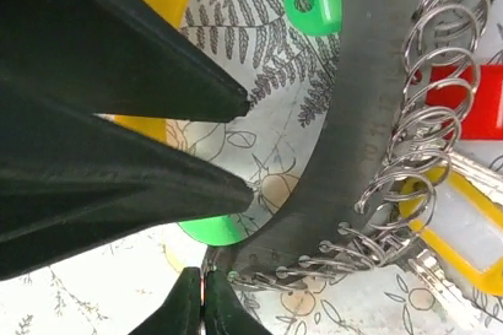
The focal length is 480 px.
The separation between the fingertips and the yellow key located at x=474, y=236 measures 8.5 cm.
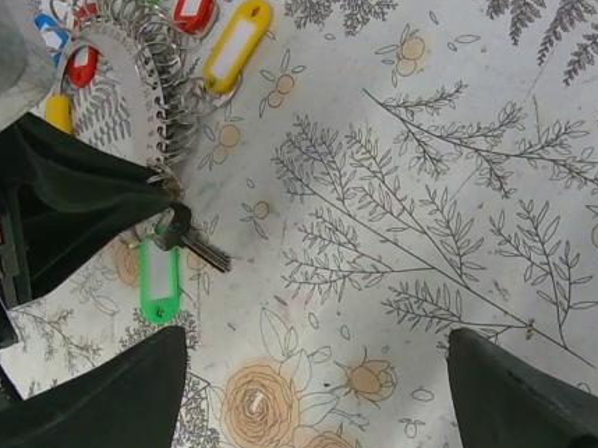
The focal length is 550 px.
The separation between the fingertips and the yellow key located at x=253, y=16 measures 18.2 cm.
